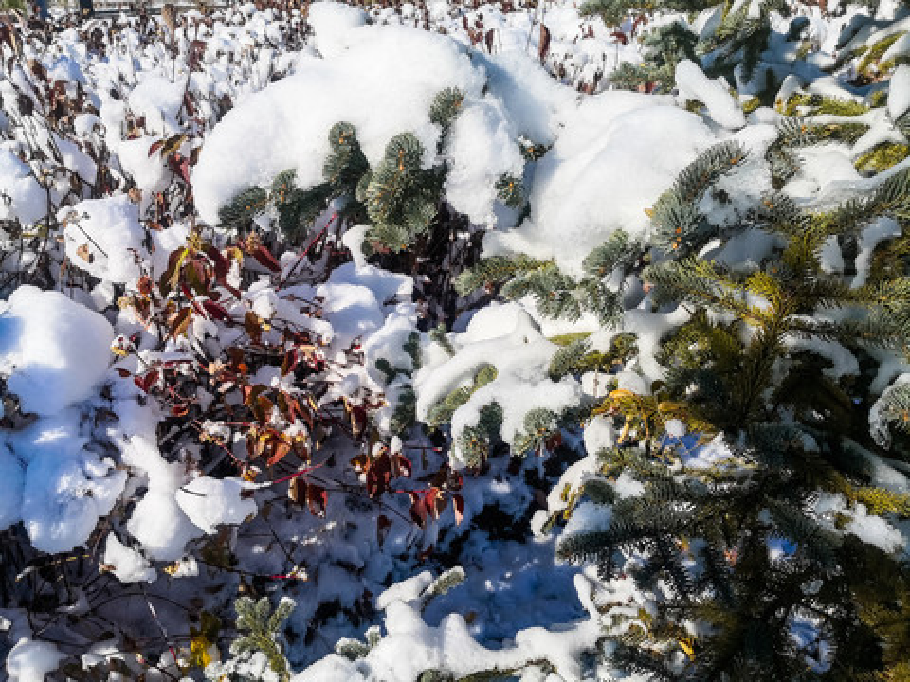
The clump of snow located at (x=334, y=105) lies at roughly 100.6 cm from the camera.
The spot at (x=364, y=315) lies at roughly 132.5 cm from the camera.
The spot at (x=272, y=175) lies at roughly 99.4 cm from the camera.
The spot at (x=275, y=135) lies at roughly 100.6 cm from the camera.
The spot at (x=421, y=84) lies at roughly 98.4 cm from the camera.
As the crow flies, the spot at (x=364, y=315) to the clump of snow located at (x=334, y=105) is 43.0 cm.
